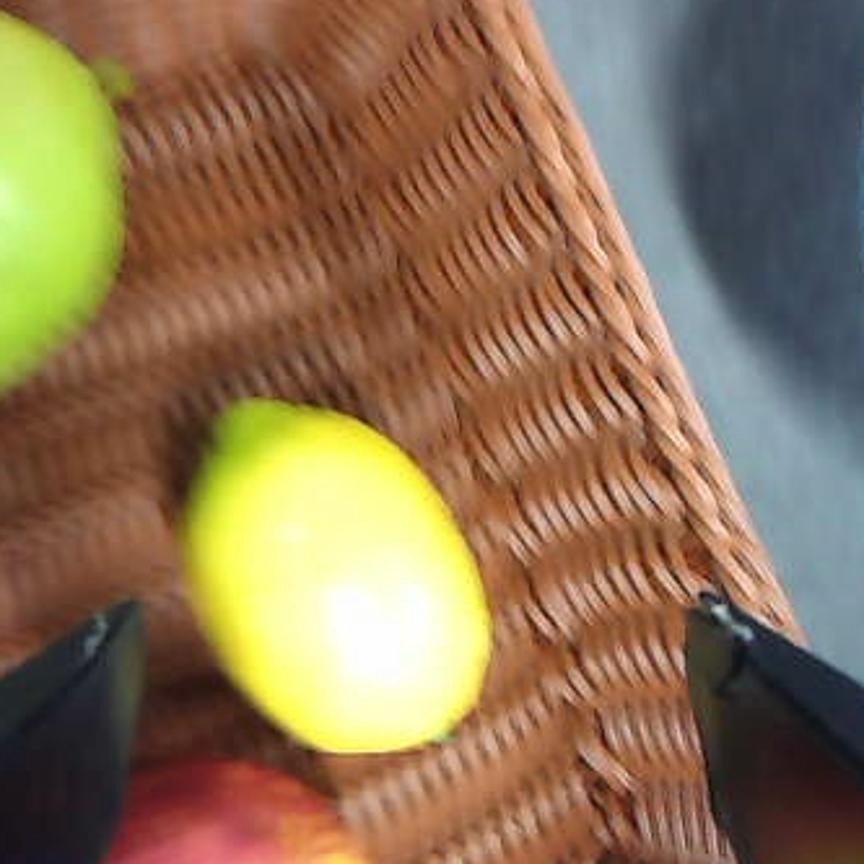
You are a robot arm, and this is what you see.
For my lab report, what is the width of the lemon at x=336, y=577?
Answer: About 5.7 cm, judging by the image.
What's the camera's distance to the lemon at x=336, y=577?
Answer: About 23.3 cm from the camera.
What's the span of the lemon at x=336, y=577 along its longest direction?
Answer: It's 8.3 cm long.
